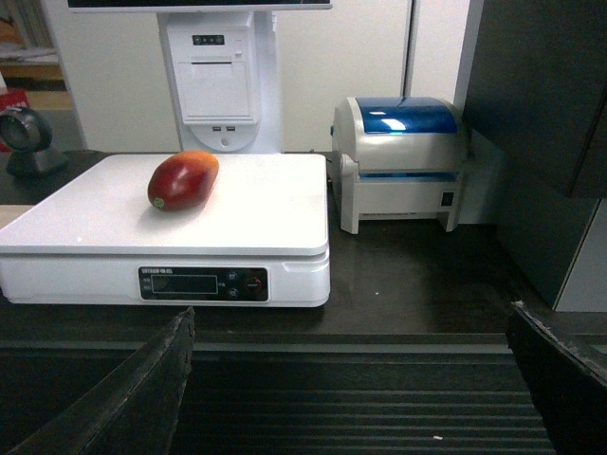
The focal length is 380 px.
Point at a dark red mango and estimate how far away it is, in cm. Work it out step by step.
Pixel: (182, 181)
Edges: (150, 180), (214, 180)
Apparent size = 214 − 150 = 64 px
Actual size ≈ 7.0 cm
Depth = focal length × actual size / apparent size = 380 × 7.0 / 64 = 41.6 cm
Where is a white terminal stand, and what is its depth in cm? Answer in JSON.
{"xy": [220, 77], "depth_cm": 59.5}
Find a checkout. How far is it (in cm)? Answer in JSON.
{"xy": [379, 399], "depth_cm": 43.0}
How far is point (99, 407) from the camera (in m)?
0.068
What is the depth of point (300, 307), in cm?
42.6
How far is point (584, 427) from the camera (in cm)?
7.4
